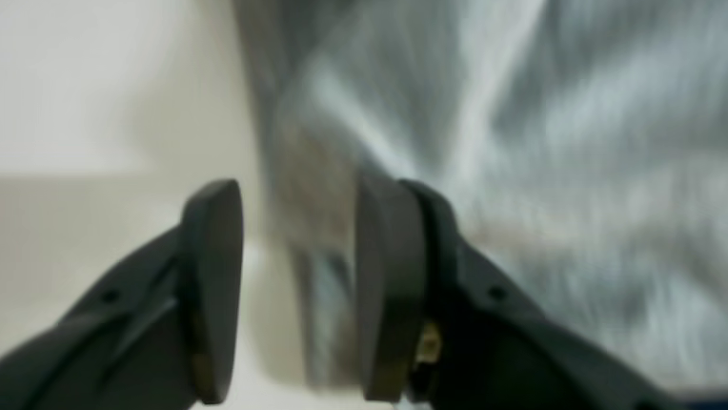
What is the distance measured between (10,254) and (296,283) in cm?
9.7

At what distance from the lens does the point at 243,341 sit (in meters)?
0.173

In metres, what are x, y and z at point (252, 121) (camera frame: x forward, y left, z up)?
(0.157, 0.034, 0.025)

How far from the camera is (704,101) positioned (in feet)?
0.542

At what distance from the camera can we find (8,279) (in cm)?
16.4

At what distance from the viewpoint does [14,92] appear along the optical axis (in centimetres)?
15.1

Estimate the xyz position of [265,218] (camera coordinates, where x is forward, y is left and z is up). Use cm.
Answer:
(16.4, 3.2, -0.5)

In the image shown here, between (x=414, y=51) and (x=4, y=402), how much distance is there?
0.441ft

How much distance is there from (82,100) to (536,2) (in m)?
0.136

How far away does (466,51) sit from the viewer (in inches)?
6.24

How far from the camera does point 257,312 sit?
0.171m

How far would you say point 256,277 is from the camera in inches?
6.63

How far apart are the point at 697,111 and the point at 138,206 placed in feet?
0.568

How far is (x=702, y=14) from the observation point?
0.159 m

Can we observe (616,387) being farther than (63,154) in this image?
No

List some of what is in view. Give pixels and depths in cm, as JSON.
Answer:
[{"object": "shirt", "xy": [646, 135], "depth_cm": 16.8}]
